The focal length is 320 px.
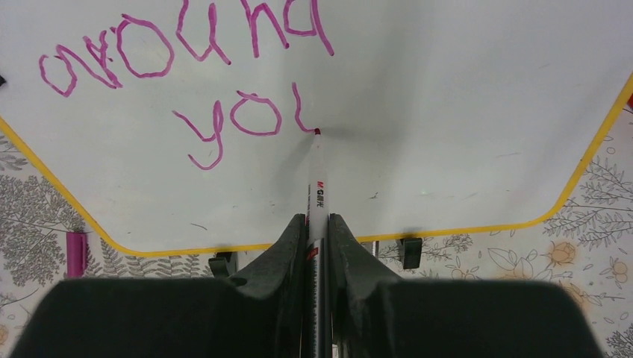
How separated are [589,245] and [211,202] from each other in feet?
0.99

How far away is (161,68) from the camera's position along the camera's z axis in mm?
161

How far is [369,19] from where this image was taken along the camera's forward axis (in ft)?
0.48

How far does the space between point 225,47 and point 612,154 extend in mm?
316

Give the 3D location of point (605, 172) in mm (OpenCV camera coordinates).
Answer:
(239, -8, 267)

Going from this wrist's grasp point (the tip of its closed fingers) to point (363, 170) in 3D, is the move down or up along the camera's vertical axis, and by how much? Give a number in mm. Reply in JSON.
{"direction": "up", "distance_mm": 26}

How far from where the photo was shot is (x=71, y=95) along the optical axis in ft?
0.56

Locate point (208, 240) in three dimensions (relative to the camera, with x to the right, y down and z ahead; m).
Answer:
(-0.087, 0.045, 0.251)

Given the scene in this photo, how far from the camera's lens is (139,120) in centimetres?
18.1

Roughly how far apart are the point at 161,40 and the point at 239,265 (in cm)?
19.0

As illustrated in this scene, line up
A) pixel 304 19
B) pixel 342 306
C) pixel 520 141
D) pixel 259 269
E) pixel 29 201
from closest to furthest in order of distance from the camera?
pixel 342 306 → pixel 259 269 → pixel 304 19 → pixel 520 141 → pixel 29 201

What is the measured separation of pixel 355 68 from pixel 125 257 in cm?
26.5

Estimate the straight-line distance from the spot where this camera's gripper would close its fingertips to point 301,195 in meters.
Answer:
0.07

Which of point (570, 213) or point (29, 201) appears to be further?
point (29, 201)

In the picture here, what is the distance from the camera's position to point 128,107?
0.575 ft

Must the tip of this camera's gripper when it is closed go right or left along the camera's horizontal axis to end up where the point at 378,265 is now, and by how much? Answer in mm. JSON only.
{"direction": "right", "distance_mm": 17}

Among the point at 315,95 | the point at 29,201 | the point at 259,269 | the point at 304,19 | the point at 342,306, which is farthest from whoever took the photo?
the point at 29,201

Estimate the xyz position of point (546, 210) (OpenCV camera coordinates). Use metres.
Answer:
(0.170, 0.021, 0.239)

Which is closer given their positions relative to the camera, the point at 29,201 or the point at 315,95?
the point at 315,95

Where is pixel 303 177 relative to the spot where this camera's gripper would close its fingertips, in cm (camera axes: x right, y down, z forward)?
(-1.0, -2.2, 6.0)

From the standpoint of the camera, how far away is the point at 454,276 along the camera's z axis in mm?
268

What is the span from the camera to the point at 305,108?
17.6 centimetres

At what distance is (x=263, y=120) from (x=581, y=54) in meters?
0.17

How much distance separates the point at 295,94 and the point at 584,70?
149 mm

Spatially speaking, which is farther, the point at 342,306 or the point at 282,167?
the point at 282,167

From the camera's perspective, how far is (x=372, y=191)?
21.8cm

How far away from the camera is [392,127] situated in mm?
185
